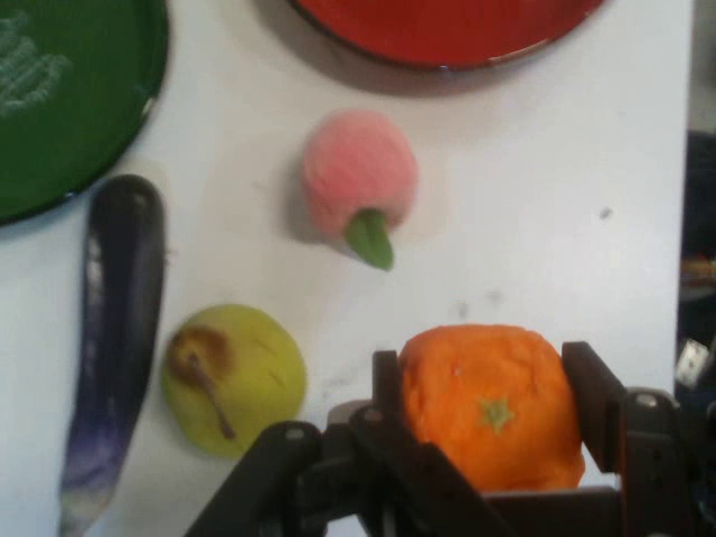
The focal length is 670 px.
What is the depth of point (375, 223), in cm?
37.6
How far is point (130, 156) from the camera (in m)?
0.41
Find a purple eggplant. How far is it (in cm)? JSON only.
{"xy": [112, 335], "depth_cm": 36.4}
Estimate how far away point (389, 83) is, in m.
0.42
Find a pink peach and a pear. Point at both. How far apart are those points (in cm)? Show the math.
Pink peach: at (359, 176), depth ~ 35.5 cm
Pear: at (234, 378), depth ~ 32.0 cm
Offset in the image plane ~ 11.7 cm
Depth offset = 35.5 - 32.0 = 3.5 cm
Total distance = sqrt(offset in the image plane**2 + depth offset**2) = sqrt(11.7**2 + 3.5**2) = 12.2 cm
